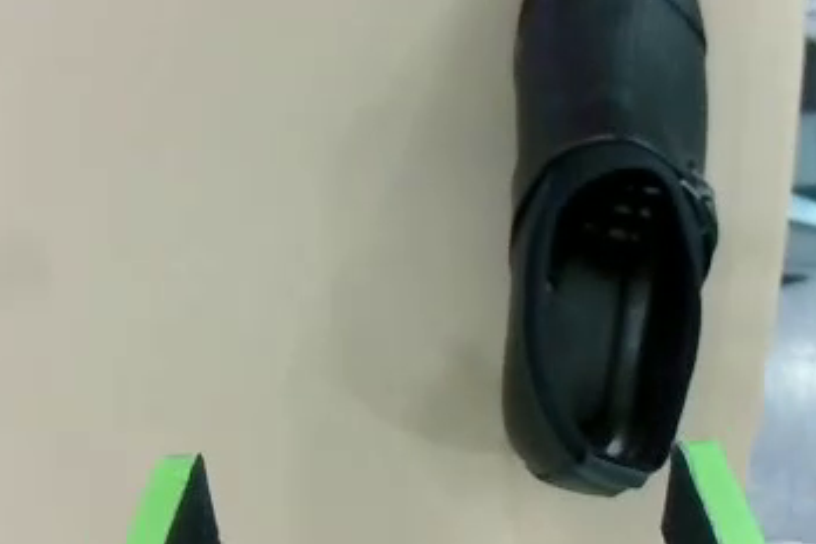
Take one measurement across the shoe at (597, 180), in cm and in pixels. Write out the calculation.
True span ≈ 7.4 cm
Opposite edges: (514, 177), (709, 184)
Span in pixels = √((709 − 514)² + (184 − 177)²) = 195 px
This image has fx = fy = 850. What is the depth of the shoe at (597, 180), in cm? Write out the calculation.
Depth = focal length × true span ÷ span in pixels = 850 × 7.4 ÷ 195 = 32.3 cm
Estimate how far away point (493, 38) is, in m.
0.39
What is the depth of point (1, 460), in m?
0.37
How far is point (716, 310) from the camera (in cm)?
38.3
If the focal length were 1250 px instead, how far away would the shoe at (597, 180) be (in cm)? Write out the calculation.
Depth = focal length × true span ÷ span in pixels = 1250 × 7.4 ÷ 195 = 47.4 cm
